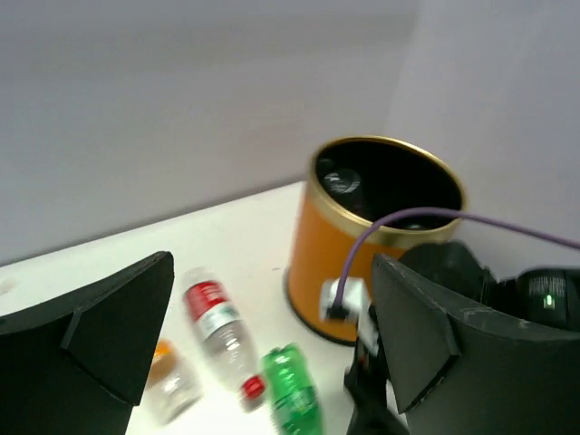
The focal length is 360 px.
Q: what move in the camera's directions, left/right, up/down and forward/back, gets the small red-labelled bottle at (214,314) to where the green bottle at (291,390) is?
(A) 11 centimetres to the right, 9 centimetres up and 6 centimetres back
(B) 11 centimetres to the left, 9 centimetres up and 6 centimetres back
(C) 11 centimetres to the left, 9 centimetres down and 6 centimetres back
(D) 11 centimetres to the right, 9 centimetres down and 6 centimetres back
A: D
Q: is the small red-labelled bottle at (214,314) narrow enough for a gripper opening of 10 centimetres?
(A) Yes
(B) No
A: A
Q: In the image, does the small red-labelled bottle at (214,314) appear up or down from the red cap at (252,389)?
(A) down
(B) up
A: B
